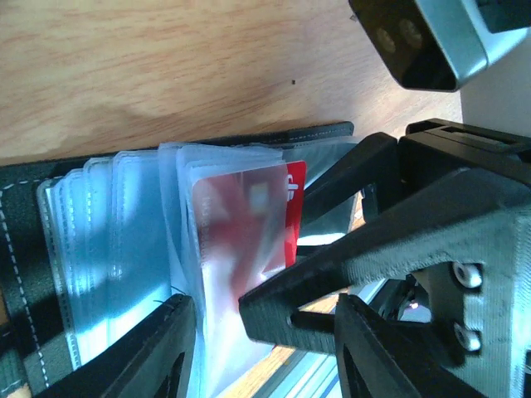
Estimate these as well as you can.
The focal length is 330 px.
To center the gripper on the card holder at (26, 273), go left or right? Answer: The answer is left.
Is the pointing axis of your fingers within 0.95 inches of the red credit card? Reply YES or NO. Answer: NO
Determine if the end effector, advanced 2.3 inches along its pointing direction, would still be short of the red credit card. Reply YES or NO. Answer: NO
